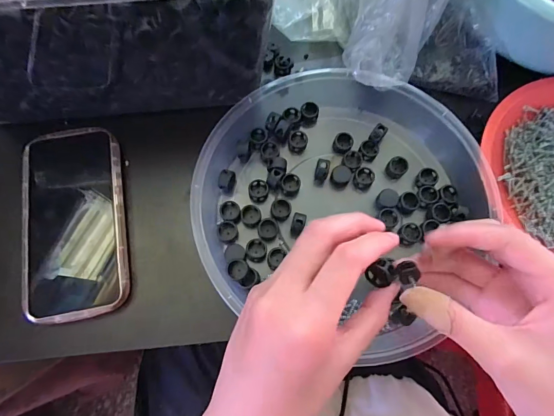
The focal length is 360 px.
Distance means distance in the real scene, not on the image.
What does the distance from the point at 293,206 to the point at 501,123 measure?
197 millimetres

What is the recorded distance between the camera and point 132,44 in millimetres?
246

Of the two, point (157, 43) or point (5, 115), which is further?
point (5, 115)

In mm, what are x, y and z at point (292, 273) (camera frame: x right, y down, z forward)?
(8, 33, 182)

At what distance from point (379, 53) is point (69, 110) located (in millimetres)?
277

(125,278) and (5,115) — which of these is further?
(5,115)

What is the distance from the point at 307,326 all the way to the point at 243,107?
0.660ft

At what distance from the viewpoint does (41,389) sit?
0.61m

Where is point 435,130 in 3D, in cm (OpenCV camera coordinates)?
(15.0, -7.3, 33.9)

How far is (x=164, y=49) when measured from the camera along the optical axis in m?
0.25

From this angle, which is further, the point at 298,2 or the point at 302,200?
the point at 298,2

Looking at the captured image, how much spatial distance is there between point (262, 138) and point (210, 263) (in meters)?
0.13

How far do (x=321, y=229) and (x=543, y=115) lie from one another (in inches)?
10.95

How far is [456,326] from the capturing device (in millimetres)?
192

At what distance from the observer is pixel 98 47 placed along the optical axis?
242mm

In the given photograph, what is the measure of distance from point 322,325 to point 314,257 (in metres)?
0.03

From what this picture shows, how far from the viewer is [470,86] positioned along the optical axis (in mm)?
340

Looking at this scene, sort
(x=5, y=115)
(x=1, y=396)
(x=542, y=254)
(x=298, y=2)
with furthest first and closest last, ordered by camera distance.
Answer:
(x=1, y=396), (x=298, y=2), (x=5, y=115), (x=542, y=254)

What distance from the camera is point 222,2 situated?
0.22 metres

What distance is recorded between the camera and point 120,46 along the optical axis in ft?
0.81

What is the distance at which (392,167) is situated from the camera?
0.32 meters

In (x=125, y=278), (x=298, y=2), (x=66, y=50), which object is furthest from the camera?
(x=298, y=2)

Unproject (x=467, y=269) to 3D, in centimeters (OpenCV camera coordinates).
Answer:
(12.3, 4.0, 23.1)
